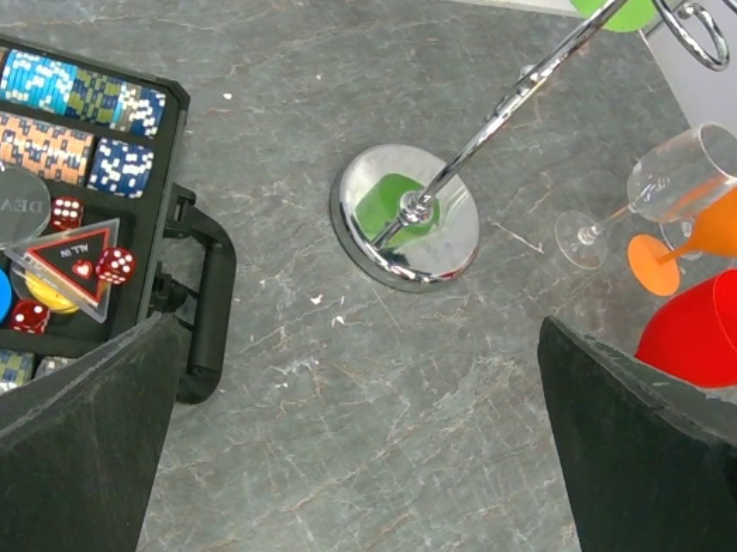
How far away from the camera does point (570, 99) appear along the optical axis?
73.8 cm

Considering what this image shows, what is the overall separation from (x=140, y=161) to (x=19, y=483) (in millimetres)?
368

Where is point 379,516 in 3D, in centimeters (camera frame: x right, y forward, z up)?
(0.8, 45.3, -17.7)

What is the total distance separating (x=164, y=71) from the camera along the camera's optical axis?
1.721 ft

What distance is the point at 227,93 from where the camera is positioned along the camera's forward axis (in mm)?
541

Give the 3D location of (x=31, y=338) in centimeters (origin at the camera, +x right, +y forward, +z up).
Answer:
(-19.6, 35.5, -3.6)

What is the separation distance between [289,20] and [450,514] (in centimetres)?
48.2

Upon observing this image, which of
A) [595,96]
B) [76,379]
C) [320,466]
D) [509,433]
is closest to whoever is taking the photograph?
[76,379]

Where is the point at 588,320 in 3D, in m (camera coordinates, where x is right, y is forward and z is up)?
(0.220, 0.609, -0.044)

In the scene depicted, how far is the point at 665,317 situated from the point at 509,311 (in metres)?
0.138

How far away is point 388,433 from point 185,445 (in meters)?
0.153

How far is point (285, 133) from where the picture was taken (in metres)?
0.550

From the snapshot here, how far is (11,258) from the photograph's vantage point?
367 mm

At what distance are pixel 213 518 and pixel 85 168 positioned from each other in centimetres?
24.7

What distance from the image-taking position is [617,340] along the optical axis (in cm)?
61.5

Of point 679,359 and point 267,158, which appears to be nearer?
point 679,359

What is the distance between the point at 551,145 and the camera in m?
0.691

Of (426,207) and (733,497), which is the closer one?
(733,497)

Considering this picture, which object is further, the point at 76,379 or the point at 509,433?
the point at 509,433

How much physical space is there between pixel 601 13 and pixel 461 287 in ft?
0.943

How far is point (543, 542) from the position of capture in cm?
49.6

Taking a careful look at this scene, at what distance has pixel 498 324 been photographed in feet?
1.845

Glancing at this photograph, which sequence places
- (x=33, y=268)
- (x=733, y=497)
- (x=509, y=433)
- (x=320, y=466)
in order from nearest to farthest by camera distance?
(x=733, y=497) → (x=33, y=268) → (x=320, y=466) → (x=509, y=433)
